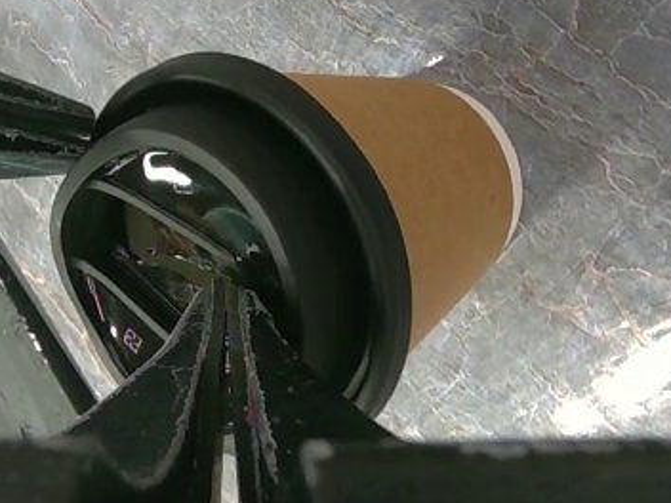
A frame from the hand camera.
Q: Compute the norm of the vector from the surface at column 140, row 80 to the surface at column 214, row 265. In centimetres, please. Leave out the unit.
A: 4.3
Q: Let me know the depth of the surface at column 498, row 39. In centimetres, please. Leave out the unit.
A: 20.6
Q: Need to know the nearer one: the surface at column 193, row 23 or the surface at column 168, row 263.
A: surface at column 168, row 263
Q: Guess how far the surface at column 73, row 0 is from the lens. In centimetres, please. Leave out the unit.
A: 30.8
